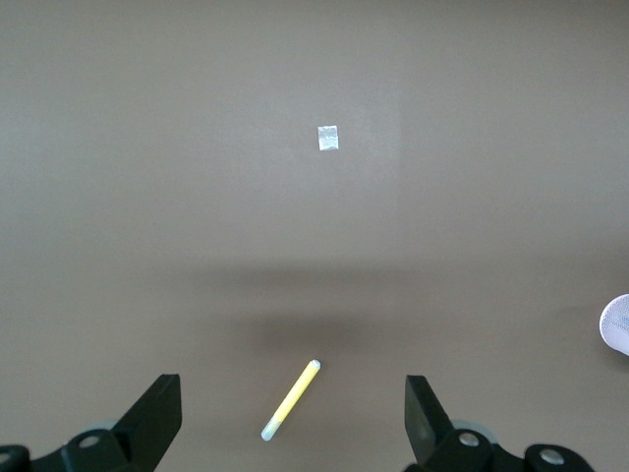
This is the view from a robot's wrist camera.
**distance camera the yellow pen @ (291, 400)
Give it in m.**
approximately 0.519 meters

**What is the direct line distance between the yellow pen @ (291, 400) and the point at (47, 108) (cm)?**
approximately 49.9 centimeters

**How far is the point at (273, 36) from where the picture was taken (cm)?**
approximately 47.2 centimeters

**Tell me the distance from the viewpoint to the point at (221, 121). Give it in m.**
approximately 0.486 meters

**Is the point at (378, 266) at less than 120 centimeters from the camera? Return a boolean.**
true

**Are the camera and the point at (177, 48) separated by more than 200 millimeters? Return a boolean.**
true

